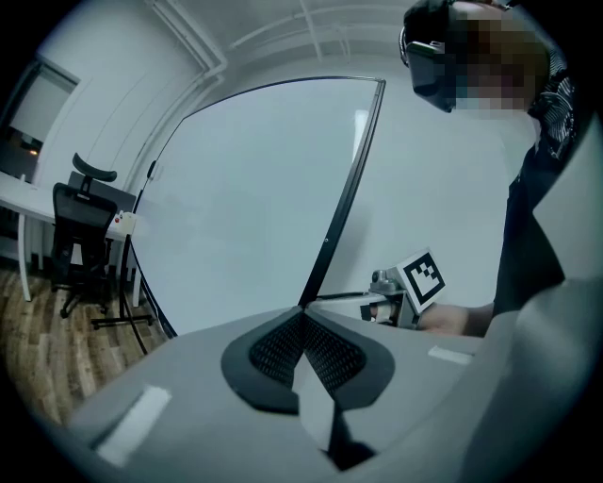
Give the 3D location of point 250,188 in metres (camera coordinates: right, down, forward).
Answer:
(-0.113, -0.108, 0.279)

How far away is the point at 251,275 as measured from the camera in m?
0.24

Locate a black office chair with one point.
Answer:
(80,225)

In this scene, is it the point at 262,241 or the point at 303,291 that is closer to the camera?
the point at 303,291

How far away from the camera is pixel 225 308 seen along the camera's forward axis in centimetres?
24.6

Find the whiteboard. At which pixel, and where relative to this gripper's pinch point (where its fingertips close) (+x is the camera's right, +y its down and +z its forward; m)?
[254, 198], offset (-0.105, -0.135, 0.159)

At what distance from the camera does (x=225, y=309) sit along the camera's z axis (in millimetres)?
245

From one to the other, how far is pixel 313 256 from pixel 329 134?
9.59 inches

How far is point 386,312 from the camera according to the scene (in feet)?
0.54

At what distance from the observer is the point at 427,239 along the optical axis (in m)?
0.47

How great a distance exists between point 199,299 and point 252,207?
250mm

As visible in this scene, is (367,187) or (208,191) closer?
(208,191)

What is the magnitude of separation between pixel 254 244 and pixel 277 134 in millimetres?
264

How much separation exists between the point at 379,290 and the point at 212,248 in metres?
0.33

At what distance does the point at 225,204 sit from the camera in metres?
0.29

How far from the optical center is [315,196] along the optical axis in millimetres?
230

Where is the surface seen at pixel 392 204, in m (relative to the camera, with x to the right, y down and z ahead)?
(0.382, -0.150, 0.542)

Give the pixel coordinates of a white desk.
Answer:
[24, 198]

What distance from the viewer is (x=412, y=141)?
552mm
